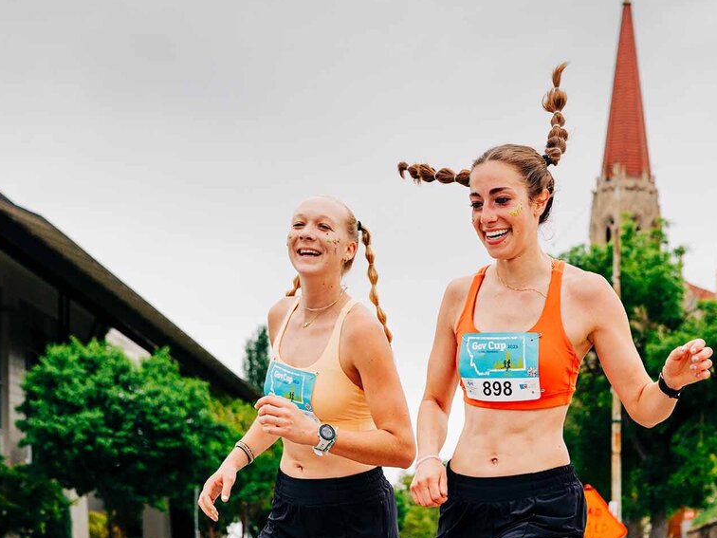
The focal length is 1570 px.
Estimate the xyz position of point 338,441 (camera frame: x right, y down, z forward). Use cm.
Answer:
(-7, 57, 515)

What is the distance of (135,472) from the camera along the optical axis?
40.6 m

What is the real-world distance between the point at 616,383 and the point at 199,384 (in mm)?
39017

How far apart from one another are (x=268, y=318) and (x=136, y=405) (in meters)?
35.4

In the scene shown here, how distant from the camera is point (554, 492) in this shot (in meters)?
5.02

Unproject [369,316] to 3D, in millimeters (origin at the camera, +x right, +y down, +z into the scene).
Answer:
(39, 168, 5569)

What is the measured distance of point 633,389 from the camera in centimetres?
512

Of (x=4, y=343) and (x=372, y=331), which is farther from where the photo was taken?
(x=4, y=343)

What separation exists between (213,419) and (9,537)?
27.0ft

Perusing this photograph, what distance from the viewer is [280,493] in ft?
18.4

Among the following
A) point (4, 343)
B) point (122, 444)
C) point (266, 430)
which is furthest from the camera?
point (4, 343)

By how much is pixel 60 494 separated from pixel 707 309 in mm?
17939

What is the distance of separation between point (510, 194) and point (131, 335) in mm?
49686

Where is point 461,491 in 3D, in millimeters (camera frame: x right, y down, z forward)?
(335, 725, 5120)

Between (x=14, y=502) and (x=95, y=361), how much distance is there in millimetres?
4295

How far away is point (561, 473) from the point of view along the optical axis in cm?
508

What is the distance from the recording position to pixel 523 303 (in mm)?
5282

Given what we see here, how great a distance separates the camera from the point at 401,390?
5480mm

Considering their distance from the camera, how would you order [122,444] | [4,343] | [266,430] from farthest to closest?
[4,343] → [122,444] → [266,430]

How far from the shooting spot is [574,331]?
5.18m

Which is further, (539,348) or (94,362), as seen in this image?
(94,362)

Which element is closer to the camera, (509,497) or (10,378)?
(509,497)

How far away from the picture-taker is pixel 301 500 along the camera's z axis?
18.0 feet
